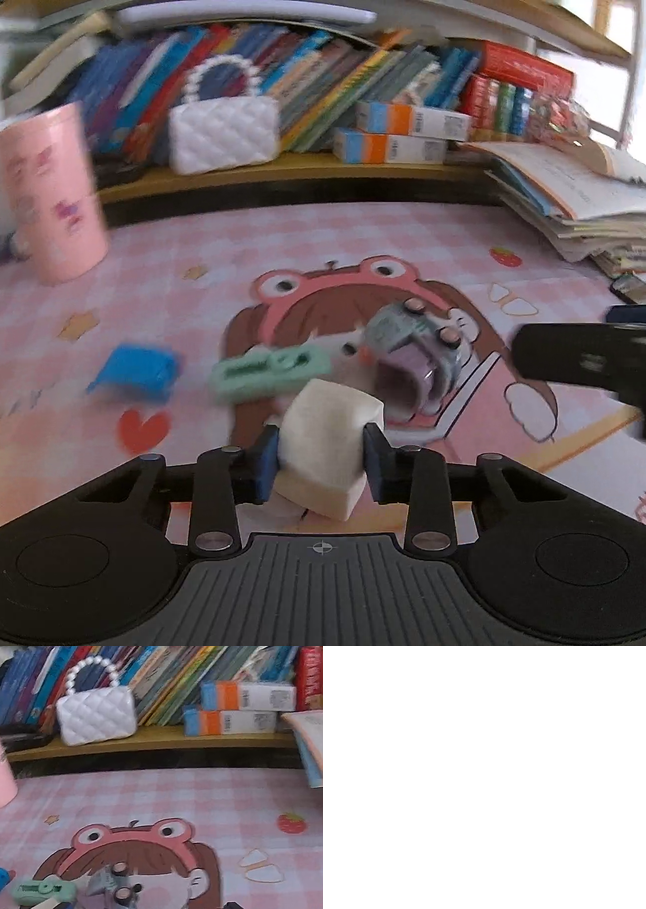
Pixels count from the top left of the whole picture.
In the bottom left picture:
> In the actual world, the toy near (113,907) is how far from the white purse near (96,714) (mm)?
343 millimeters
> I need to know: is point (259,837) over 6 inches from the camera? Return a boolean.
true
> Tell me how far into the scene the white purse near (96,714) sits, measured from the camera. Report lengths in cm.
48.2 centimeters
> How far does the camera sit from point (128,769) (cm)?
52.1 centimeters
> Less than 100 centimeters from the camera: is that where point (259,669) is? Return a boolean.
true
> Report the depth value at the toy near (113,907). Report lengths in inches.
8.3 inches
